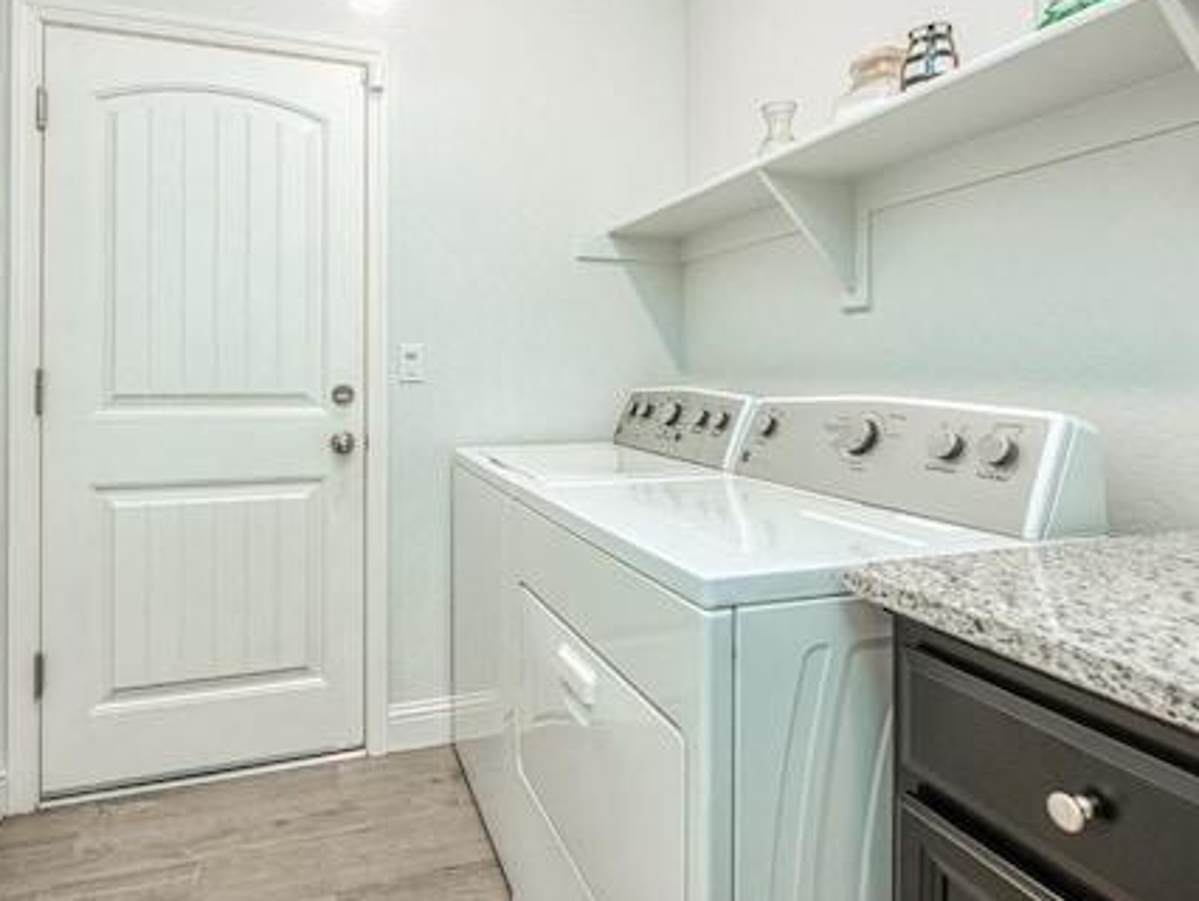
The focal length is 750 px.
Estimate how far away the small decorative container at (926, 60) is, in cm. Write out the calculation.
Edges: (951, 24), (902, 90)
Physical size ~ 14.5 cm
Size in the image = sqrt((951 - 902)**2 + (90 - 24)**2) = 82 px
Distance from the camera = focal length * physical size / size in the image = 750 * 14.5 / 82 = 132.6 cm
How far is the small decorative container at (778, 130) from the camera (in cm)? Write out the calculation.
Edges: (779, 98), (777, 150)
Physical size ~ 12.2 cm
Size in the image = sqrt((779 - 777)**2 + (150 - 98)**2) = 52 px
Distance from the camera = focal length * physical size / size in the image = 750 * 12.2 / 52 = 176.0 cm
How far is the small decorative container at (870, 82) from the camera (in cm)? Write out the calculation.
Edges: (903, 47), (836, 120)
Physical size ~ 19.3 cm
Size in the image = sqrt((903 - 836)**2 + (120 - 47)**2) = 99 px
Distance from the camera = focal length * physical size / size in the image = 750 * 19.3 / 99 = 146.2 cm
